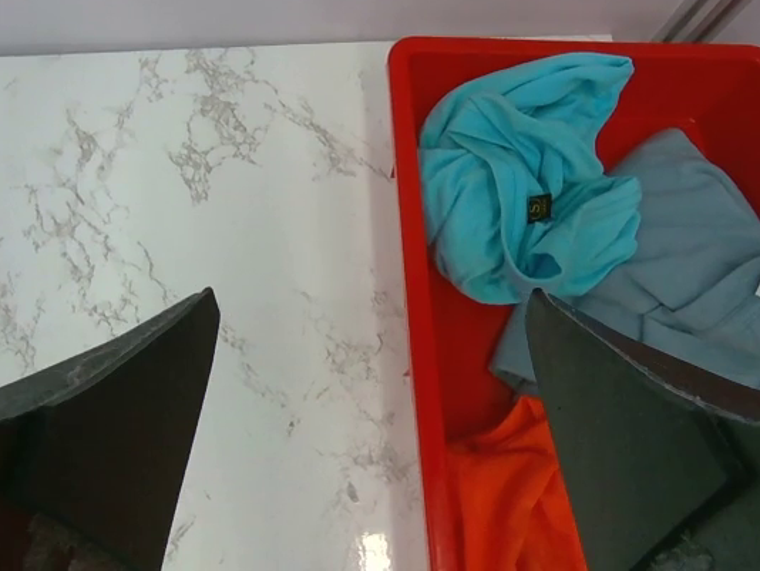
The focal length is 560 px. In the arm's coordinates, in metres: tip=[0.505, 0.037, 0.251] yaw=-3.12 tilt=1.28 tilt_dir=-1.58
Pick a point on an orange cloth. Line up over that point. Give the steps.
Orange cloth: at (510, 493)
Going straight down, the gripper lands at: (332, 406)
Offset right in the image ≈ 0.094 m
Offset up in the image ≈ -0.051 m
Image right, in the arm's axes = (cos(yaw), sin(yaw)) = (cos(-3.12), sin(-3.12)) = (-1.000, -0.022)
Image up, in the arm's axes = (-sin(yaw), cos(yaw)) = (0.022, -1.000)
Move = offset right · image right + offset up · image up = 0.094 · (-1.000, -0.022) + (-0.051) · (0.022, -1.000) = (-0.095, 0.049) m
Goal = tip + move = (0.505, 0.037) + (-0.095, 0.049) = (0.410, 0.086) m
Distance to move = √((-0.095)² + 0.049²) = 0.107 m
Already lined up (within 0.02 m)? 0.107 ≥ 0.02, so no
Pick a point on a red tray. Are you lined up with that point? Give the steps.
Red tray: at (718, 93)
Going straight down, the gripper lands at: (332, 406)
Offset right in the image ≈ 0.293 m
Offset up in the image ≈ 0.231 m
Image right, in the arm's axes = (cos(yaw), sin(yaw)) = (cos(-3.12), sin(-3.12)) = (-1.000, -0.022)
Image up, in the arm's axes = (-sin(yaw), cos(yaw)) = (0.022, -1.000)
Move = offset right · image right + offset up · image up = 0.293 · (-1.000, -0.022) + 0.231 · (0.022, -1.000) = (-0.288, -0.237) m
Goal = tip + move = (0.505, 0.037) + (-0.288, -0.237) = (0.217, -0.200) m
Distance to move = √((-0.288)² + (-0.237)²) = 0.373 m
Lined up (within 0.02 m)? 0.373 ≥ 0.02, so no
